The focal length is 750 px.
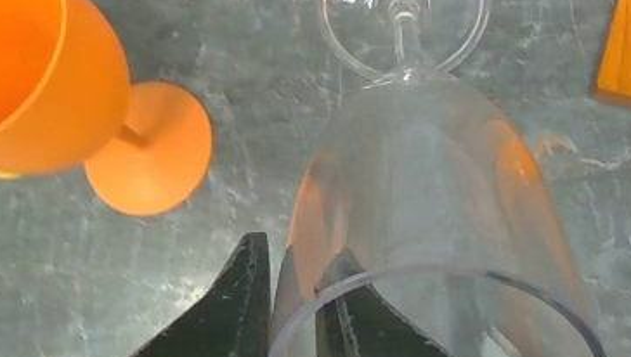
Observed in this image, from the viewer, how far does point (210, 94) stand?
40.8 centimetres

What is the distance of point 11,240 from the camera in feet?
1.360

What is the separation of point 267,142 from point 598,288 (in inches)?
6.99

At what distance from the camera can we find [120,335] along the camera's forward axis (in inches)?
15.38

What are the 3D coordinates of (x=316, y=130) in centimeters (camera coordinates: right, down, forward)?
(0.0, -2.5, 39.3)

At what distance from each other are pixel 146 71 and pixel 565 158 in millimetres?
229

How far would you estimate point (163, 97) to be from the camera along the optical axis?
41.1 cm

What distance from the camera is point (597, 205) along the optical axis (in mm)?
357

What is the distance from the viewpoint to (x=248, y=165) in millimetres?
396

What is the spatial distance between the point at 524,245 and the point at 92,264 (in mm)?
320

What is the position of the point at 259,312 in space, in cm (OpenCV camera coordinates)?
(-0.8, 1.8, 10.4)

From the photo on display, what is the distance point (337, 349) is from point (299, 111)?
0.309 m

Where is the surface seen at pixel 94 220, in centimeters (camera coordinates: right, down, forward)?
(-12.1, 2.3, 40.7)

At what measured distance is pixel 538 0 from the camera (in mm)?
383

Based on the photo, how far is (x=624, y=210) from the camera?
1.164 feet

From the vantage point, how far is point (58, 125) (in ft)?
0.856

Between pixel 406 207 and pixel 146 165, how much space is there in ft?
0.979

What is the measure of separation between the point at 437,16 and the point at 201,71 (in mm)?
163
